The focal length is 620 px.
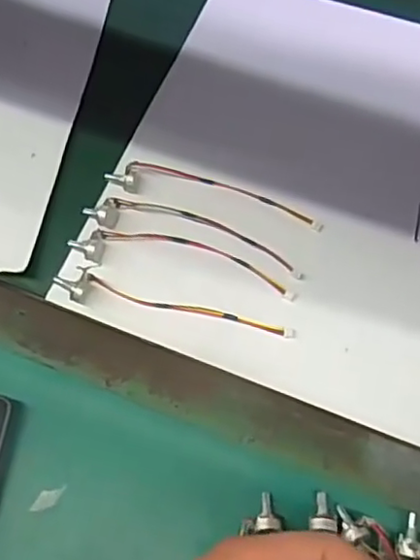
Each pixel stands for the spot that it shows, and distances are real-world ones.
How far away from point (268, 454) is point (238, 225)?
17.0 cm

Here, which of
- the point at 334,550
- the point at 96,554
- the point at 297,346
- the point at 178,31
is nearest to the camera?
the point at 334,550

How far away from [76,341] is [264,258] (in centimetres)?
14.8

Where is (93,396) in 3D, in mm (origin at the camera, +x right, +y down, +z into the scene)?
(-77, 77, 416)

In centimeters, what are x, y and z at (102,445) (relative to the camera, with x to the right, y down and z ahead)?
(-6.9, 10.6, 40.1)

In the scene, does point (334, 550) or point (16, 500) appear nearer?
point (334, 550)

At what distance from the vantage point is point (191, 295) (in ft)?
1.48

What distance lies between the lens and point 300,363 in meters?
0.43

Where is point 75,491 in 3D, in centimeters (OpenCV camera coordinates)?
(-8.5, 13.3, 39.4)

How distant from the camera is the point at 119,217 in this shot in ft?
1.57

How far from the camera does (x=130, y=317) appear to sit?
447mm

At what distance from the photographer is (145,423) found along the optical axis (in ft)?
1.32

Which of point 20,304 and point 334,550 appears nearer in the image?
point 334,550

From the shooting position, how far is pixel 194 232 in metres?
0.47

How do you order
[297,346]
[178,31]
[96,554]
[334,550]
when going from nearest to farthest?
[334,550] → [96,554] → [297,346] → [178,31]

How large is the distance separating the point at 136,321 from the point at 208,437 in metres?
0.10

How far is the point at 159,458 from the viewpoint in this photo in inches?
15.49

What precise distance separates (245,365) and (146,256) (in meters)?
0.11

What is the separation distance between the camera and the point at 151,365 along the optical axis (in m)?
0.43

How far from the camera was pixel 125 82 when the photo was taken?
1.762 ft

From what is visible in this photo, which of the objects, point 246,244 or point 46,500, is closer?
point 46,500

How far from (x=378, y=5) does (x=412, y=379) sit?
353 mm

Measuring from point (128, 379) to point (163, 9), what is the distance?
346 mm
